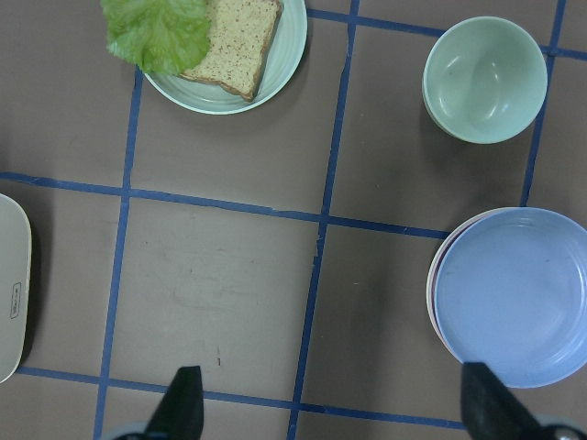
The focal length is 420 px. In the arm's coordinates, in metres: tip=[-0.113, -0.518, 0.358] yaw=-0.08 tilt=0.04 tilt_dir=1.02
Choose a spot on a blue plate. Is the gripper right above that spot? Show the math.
Blue plate: at (510, 295)
Where the gripper would land: (300, 247)
Gap right in the picture ≈ 0.260 m
Gap up in the picture ≈ -0.061 m
Picture right, in the arm's axes = (cos(yaw), sin(yaw)) = (cos(-0.08), sin(-0.08)) = (0.997, -0.080)
Picture up, in the arm's axes = (-sin(yaw), cos(yaw)) = (0.080, 0.997)
Move = gap right × picture right + gap up × picture up = 0.260 × (0.997, -0.080) + (-0.061) × (0.080, 0.997) = (0.254, -0.082) m
New position = tip + move = (-0.113, -0.518) + (0.254, -0.082) = (0.141, -0.600) m
Distance to move = √(0.254² + (-0.082)²) = 0.267 m
Lined up (within 0.02 m)? 0.267 ≥ 0.02, so no
